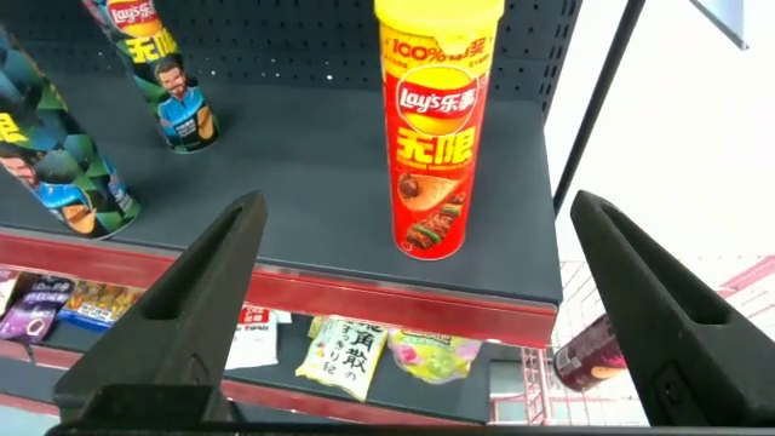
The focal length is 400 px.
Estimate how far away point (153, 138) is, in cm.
50.4
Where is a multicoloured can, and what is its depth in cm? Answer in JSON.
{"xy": [127, 18], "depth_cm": 35.1}
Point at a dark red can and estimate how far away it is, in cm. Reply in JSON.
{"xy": [587, 362], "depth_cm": 53.2}
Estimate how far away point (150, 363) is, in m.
0.07
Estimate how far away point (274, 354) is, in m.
0.72
